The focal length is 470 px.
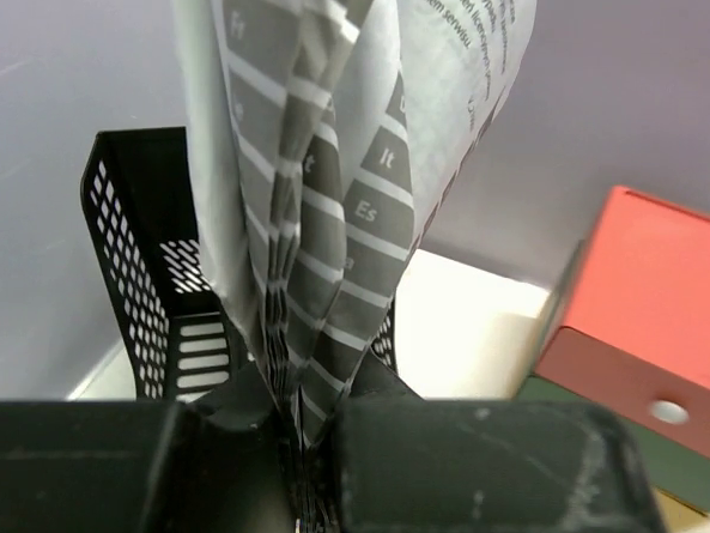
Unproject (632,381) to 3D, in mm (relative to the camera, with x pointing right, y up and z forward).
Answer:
(206, -85, 348)

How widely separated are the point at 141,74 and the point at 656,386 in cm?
57.7

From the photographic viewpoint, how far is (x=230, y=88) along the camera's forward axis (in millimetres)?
63

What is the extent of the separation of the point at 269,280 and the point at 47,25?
0.470 metres

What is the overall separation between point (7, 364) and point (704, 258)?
2.220 feet

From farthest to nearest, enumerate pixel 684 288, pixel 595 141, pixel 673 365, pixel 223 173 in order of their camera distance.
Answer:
pixel 595 141 > pixel 684 288 > pixel 673 365 > pixel 223 173

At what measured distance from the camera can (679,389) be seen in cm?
33.3

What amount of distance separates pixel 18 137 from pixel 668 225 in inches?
23.49

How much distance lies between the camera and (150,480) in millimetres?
31

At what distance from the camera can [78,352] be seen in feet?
1.832

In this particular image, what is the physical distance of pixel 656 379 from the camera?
0.336m

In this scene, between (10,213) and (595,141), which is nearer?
(10,213)

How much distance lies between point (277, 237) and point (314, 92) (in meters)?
0.021

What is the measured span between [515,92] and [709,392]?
0.345 meters

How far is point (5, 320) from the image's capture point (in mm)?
457

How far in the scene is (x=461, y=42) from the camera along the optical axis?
88 mm

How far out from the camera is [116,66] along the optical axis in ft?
1.593

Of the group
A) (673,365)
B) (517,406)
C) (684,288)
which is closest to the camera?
(517,406)

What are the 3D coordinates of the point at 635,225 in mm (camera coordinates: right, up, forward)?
(256, 37, 433)

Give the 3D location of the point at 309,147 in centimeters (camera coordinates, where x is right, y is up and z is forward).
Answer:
(-0.7, 1.7, 6.9)

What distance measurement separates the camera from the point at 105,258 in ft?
1.245

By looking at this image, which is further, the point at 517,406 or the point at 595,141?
the point at 595,141

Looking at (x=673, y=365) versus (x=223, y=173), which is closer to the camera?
(x=223, y=173)
